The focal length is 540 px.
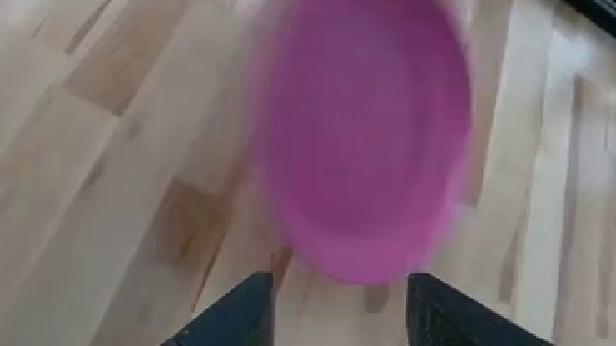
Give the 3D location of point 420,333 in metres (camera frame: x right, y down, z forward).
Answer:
(0.020, 0.029, 0.095)

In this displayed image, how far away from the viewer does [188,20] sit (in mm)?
381

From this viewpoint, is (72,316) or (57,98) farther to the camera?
(57,98)

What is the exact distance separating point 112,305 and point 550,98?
0.44 metres

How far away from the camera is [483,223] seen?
1.403 ft

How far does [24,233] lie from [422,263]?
25.7 cm

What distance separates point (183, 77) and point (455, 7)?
11.20 inches

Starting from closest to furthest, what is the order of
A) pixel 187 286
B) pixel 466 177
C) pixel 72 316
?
pixel 72 316 < pixel 187 286 < pixel 466 177

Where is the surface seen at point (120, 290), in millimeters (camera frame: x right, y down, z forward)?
(-103, 65, 292)

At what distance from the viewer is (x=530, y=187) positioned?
0.47 metres

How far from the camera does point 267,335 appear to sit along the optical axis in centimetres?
9.1

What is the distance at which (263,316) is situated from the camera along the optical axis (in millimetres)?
84

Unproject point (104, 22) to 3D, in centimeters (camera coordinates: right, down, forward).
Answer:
(-13.2, -9.7, 35.1)

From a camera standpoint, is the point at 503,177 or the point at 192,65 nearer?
the point at 192,65

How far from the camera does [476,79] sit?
0.49 meters

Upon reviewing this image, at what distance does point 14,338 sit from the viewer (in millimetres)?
261

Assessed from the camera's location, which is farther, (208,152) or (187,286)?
(208,152)

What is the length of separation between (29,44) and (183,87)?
0.310ft

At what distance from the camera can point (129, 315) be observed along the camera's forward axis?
0.29 meters

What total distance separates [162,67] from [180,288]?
14.7 cm

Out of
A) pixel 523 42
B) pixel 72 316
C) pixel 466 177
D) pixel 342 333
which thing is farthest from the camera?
pixel 523 42

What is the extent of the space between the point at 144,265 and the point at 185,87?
123 mm

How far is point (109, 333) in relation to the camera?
0.922 feet
